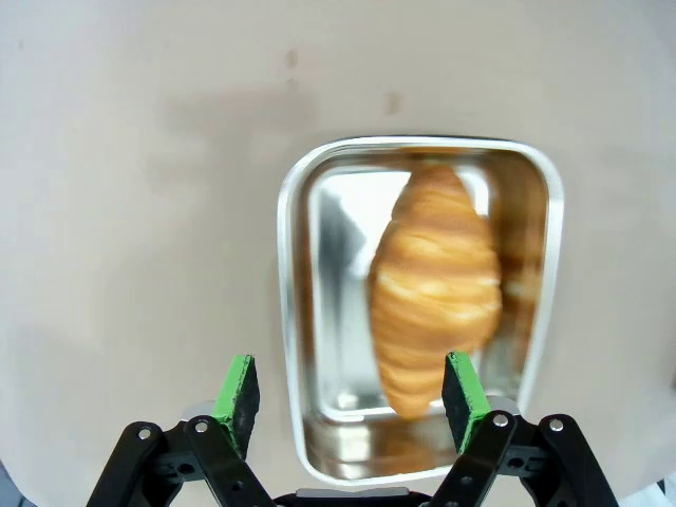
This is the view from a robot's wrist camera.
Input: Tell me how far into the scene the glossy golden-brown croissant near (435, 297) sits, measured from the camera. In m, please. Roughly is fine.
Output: About 0.18 m
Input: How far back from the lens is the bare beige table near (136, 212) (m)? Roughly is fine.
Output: About 0.20 m
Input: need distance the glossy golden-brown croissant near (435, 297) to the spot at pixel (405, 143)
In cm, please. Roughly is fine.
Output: About 8 cm
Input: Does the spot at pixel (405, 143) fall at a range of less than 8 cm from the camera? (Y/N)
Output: N
